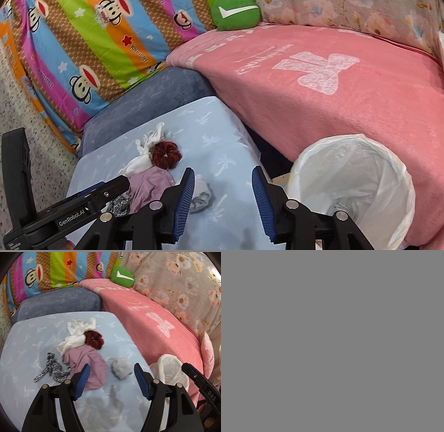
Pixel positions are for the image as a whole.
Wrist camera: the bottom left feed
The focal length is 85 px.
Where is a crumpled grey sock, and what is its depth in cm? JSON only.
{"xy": [121, 367], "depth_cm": 22.7}
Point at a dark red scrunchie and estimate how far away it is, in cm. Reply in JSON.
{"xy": [94, 339], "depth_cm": 29.5}
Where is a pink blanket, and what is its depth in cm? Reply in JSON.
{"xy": [152, 329], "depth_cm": 43.6}
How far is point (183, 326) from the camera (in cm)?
69.1
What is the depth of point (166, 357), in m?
0.360
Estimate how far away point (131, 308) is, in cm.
50.6
